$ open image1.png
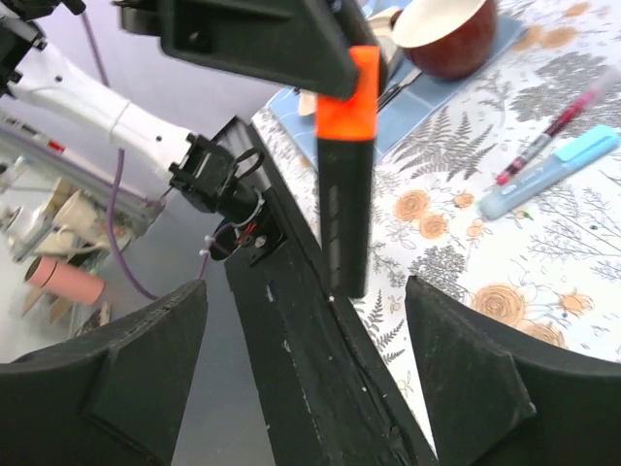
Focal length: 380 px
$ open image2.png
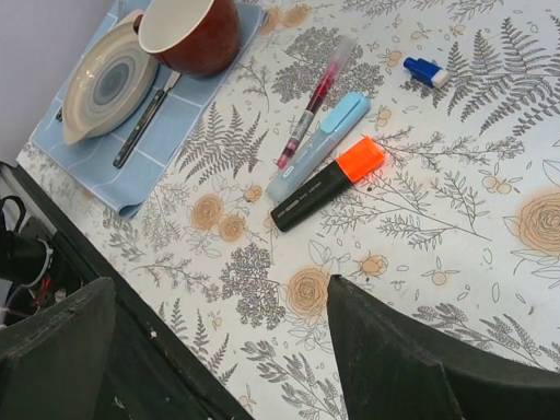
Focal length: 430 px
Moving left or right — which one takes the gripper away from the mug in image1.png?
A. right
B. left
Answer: B
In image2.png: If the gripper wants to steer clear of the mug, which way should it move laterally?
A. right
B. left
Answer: A
